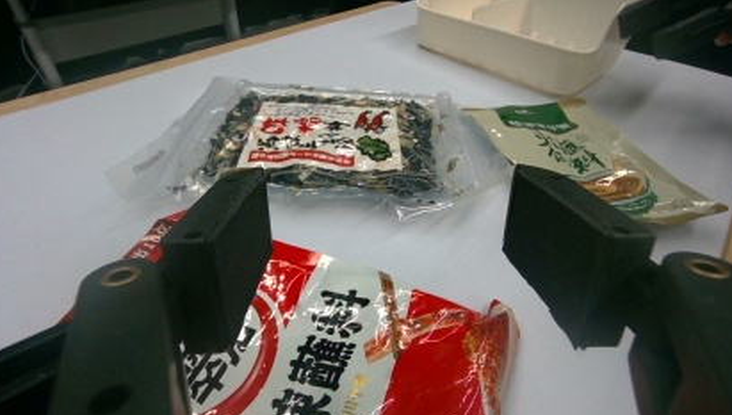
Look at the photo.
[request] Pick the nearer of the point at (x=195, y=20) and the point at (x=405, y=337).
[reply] point at (x=405, y=337)
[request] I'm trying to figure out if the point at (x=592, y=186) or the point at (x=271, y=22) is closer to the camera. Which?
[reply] point at (x=592, y=186)
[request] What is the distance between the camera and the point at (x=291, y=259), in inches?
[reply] 8.9
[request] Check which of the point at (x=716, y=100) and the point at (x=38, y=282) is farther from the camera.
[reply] point at (x=716, y=100)
